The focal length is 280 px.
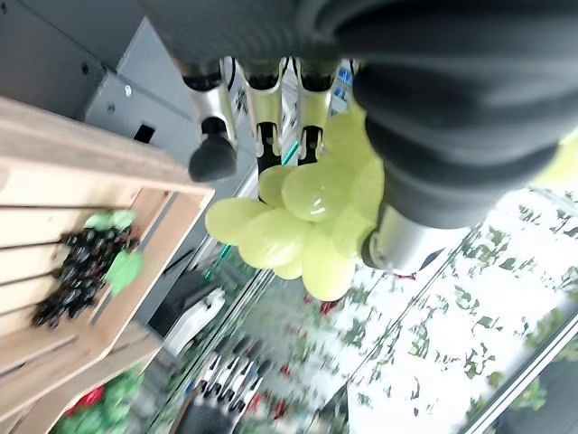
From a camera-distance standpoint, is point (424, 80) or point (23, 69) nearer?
point (424, 80)

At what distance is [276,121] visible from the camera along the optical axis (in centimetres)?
16.2

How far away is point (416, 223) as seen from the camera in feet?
0.232

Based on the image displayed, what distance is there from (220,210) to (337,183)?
0.182 feet

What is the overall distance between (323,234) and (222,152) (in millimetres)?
60

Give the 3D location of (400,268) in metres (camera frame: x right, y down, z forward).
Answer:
(0.032, 0.011, 0.084)

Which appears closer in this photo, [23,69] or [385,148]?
[385,148]

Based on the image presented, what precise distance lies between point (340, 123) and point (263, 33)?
0.170ft

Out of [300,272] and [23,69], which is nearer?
[300,272]

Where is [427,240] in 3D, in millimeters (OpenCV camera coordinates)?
(35, 2, 74)

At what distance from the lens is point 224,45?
75 millimetres

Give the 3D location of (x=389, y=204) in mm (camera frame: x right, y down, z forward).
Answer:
(26, -8, 75)

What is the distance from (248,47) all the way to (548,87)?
0.064 metres

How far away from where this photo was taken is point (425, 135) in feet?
0.177

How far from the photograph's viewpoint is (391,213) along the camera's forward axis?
76 mm

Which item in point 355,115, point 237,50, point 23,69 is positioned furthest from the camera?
point 23,69

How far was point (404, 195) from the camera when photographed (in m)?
0.067

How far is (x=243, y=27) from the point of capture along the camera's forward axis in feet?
0.220

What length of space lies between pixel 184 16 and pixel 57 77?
0.442 meters

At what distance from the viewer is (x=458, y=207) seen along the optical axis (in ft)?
0.203

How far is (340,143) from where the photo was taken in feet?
0.352

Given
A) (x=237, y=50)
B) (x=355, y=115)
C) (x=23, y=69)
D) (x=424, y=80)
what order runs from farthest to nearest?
1. (x=23, y=69)
2. (x=355, y=115)
3. (x=237, y=50)
4. (x=424, y=80)

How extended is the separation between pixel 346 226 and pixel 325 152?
3.6 cm
